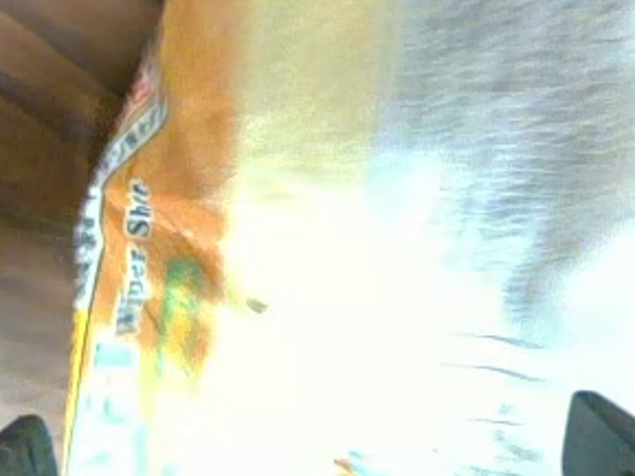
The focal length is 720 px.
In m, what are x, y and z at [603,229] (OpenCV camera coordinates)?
(0.078, -0.003, 0.198)

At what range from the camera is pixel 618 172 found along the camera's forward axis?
0.639 ft

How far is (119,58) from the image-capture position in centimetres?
12.9

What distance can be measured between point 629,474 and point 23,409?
0.106 m

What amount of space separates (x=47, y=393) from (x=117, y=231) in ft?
0.115

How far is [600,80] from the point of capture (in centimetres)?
18.4

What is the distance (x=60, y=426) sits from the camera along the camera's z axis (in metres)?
0.140

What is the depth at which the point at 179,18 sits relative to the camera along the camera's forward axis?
132mm

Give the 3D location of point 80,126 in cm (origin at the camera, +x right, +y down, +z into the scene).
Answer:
(-4.3, -2.0, 12.8)

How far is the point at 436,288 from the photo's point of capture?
0.177 m

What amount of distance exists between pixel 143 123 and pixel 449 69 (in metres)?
0.073

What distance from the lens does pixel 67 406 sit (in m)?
0.139

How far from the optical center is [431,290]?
17.6cm

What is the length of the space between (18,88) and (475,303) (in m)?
0.119

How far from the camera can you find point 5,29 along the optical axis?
4.67 inches

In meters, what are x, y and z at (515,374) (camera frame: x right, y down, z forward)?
(0.052, 0.036, 0.192)

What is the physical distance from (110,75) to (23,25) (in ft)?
0.056

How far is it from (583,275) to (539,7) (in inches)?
2.91
